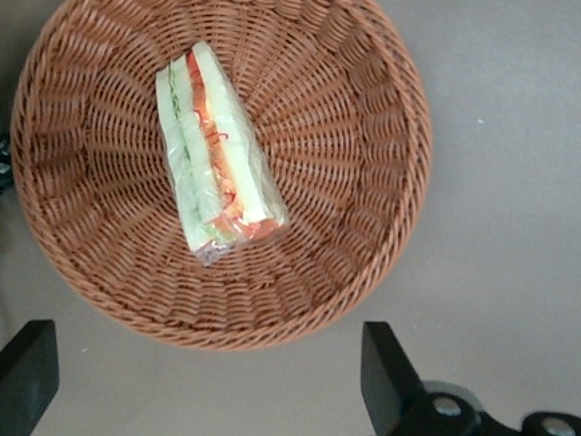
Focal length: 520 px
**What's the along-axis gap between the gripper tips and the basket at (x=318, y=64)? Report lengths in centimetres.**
23.6 cm

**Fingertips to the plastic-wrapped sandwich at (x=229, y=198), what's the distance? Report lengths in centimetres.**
13.5 cm

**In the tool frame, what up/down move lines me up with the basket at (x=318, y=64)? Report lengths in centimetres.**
8.6 cm up

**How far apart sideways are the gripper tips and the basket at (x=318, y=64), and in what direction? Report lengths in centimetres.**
6.3 cm to the right

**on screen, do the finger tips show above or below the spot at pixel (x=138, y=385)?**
above

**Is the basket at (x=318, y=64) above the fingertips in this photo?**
yes

